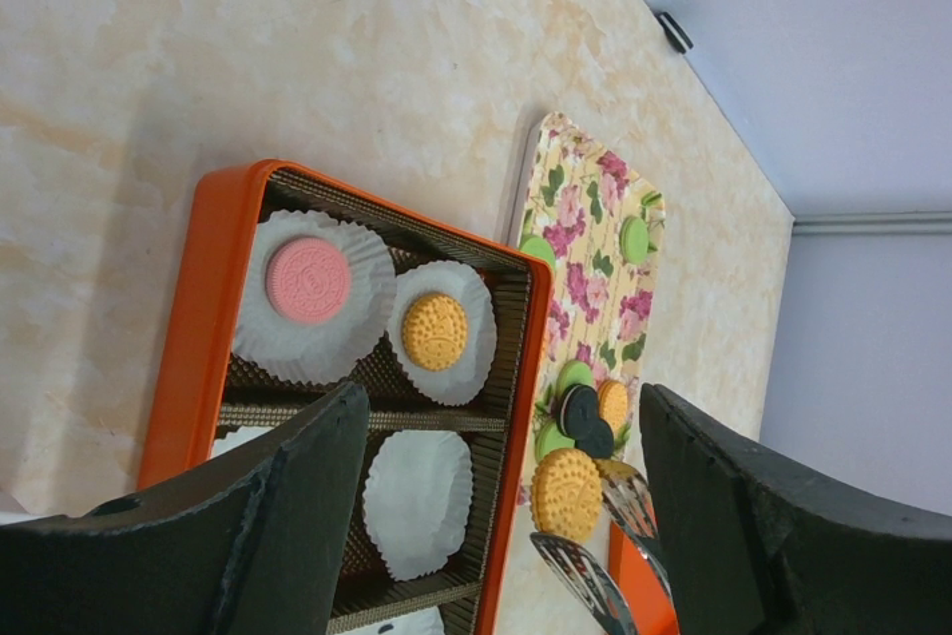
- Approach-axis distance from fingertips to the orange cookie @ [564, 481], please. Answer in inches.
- Roughly 2.5 in.
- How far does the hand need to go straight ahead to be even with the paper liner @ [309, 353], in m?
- The paper liner @ [309, 353] is 0.099 m ahead.
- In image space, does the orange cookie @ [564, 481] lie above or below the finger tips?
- The orange cookie @ [564, 481] appears below the finger tips in the image.
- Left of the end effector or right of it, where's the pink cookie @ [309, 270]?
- Left, that's it.
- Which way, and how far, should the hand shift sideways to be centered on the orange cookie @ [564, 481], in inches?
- 1.5 in right to line up with the orange cookie @ [564, 481].
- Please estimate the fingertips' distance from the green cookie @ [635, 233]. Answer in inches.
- Around 17.3 in, I'd say.
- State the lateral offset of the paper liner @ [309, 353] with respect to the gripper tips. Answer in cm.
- 10.0 cm left, approximately.
